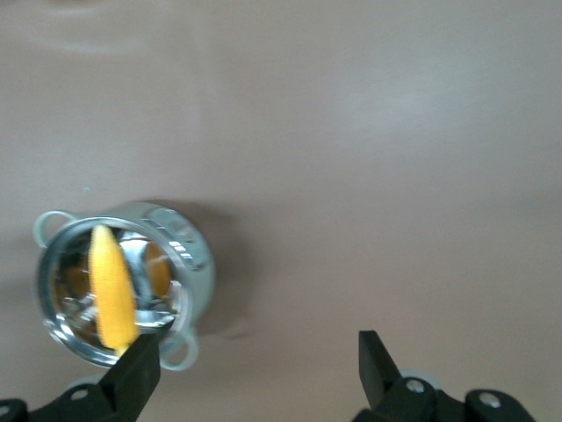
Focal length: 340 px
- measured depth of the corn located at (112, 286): 0.474 m
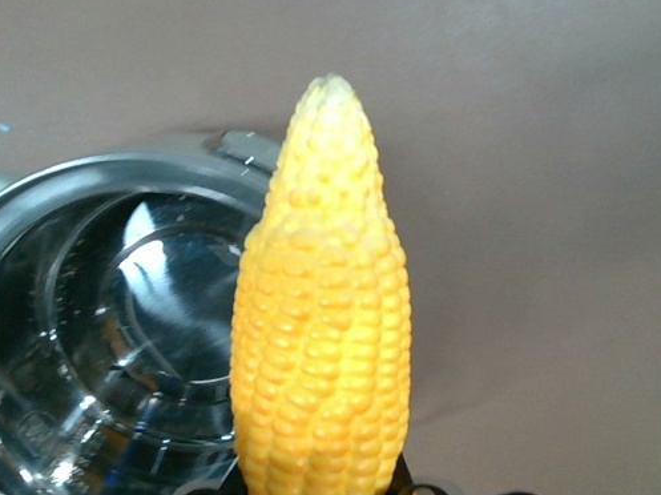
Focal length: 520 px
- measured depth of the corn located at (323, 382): 0.111 m
